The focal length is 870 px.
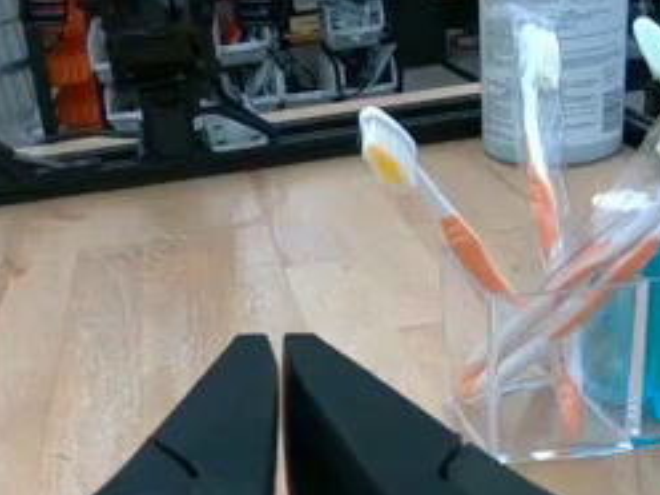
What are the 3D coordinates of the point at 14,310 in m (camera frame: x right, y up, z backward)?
(-0.203, -0.041, -0.532)

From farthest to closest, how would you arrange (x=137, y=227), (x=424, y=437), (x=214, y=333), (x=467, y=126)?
(x=467, y=126) > (x=137, y=227) > (x=214, y=333) > (x=424, y=437)

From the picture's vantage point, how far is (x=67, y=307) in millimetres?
532

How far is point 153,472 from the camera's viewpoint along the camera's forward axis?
6.8 centimetres

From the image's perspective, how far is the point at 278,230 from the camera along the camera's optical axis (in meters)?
0.624

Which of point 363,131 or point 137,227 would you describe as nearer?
point 363,131

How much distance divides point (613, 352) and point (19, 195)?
523 mm

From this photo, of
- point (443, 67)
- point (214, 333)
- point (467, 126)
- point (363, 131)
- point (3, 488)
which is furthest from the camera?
point (443, 67)

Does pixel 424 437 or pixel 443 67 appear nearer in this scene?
pixel 424 437

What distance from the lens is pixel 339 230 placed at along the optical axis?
2.020 feet

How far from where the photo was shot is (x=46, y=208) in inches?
27.69

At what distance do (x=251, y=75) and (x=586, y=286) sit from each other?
2.089 m

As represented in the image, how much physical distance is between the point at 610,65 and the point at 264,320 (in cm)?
34.9

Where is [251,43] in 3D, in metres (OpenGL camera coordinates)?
(-0.216, 0.546, -2.289)

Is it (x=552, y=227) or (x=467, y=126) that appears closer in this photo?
(x=552, y=227)

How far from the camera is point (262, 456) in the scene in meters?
0.072

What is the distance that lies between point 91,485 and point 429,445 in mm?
328

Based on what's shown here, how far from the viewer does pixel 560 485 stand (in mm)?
363

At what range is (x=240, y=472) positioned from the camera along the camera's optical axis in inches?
2.70

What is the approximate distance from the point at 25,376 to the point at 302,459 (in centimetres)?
40.7

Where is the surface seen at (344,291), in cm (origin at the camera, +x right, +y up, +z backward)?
(0.6, -2.6, -52.9)

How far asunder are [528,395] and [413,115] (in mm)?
458

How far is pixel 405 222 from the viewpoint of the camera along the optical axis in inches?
24.50
